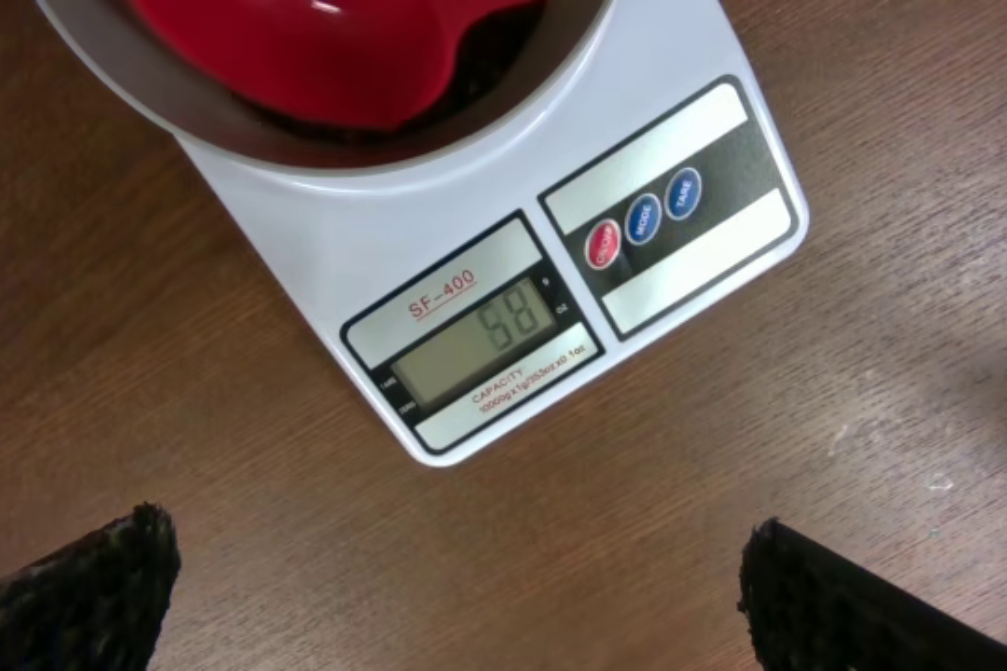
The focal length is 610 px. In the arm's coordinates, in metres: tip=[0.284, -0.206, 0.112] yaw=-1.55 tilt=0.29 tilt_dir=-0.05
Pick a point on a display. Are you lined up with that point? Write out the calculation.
Display: at (489, 336)
Spot straight below the gripper: (461, 385)
Gap right in the image ~ 0.008 m
Gap up in the image ~ 0.017 m
Image right, in the arm's axes = (cos(yaw), sin(yaw)) = (cos(-1.55), sin(-1.55)) = (0.021, -1.000)
Image up, in the arm's axes = (-sin(yaw), cos(yaw)) = (1.000, 0.021)
Move = gap right * image right + gap up * image up = 0.008 * (0.021, -1.000) + 0.017 * (1.000, 0.021) = (0.017, -0.008) m
Goal = tip + move = (0.284, -0.206) + (0.017, -0.008) = (0.301, -0.214) m
Length of the move = sqrt(0.017**2 + (-0.008)**2) = 0.019 m
Lined up (within 0.02 m)? 0.019 < 0.02, so yes
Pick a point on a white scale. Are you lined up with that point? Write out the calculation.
White scale: at (493, 261)
Spot straight below the gripper: (461, 385)
Gap right in the image ~ 0.009 m
Gap up in the image ~ 0.041 m
Image right, in the arm's axes = (cos(yaw), sin(yaw)) = (cos(-1.55), sin(-1.55)) = (0.021, -1.000)
Image up, in the arm's axes = (-sin(yaw), cos(yaw)) = (1.000, 0.021)
Move = gap right * image right + gap up * image up = 0.009 * (0.021, -1.000) + 0.041 * (1.000, 0.021) = (0.041, -0.008) m
Goal = tip + move = (0.284, -0.206) + (0.041, -0.008) = (0.325, -0.214) m
Length of the move = sqrt(0.041**2 + (-0.008)**2) = 0.042 m
Lined up (within 0.02 m)? 0.042 >= 0.02, so no
